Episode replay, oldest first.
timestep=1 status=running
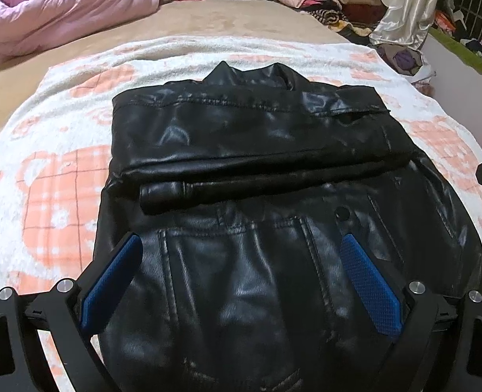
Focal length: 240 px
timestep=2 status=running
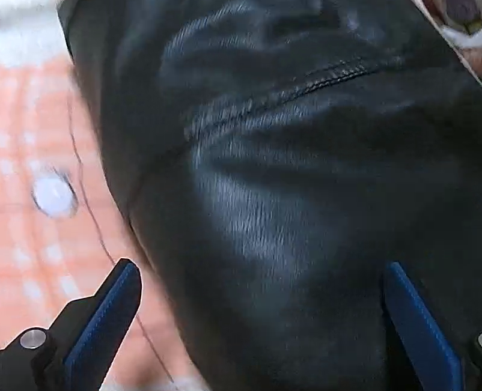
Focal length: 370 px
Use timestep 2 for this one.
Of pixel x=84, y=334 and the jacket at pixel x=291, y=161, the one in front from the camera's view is pixel x=84, y=334.
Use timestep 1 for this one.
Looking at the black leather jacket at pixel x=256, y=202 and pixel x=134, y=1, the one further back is pixel x=134, y=1.
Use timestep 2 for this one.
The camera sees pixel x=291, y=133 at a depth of 13 cm.
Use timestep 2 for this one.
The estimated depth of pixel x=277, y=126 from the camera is 13 cm.
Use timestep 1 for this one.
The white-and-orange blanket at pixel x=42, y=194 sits 22 cm from the camera.
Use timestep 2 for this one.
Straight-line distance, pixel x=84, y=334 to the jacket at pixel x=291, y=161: 8 cm.
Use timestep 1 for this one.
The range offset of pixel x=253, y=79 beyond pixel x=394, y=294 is 35 cm.
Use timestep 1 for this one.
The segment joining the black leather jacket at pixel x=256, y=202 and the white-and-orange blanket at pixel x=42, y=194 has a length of 25 cm.
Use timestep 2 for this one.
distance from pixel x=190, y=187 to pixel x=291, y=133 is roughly 4 cm
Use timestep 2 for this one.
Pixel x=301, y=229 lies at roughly 12 cm from the camera.
